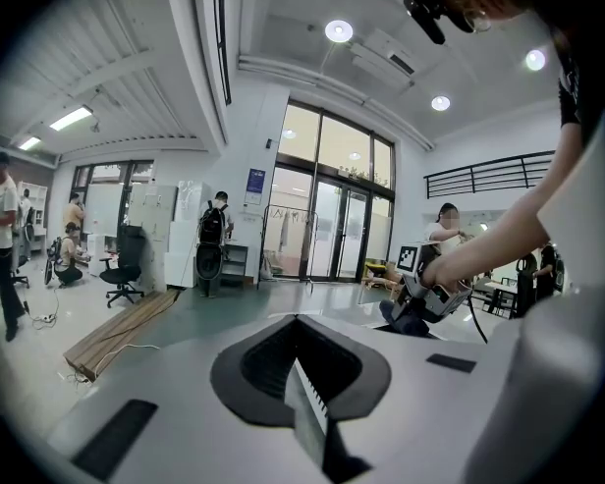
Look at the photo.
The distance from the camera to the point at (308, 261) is 324 cm.
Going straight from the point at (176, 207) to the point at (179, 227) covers 35 cm.
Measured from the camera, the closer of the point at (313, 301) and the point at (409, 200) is the point at (313, 301).
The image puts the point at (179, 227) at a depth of 180 cm.
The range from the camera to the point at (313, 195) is 314 cm.
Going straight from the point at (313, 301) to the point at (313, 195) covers 215 cm.
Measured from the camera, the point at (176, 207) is 183 cm away.
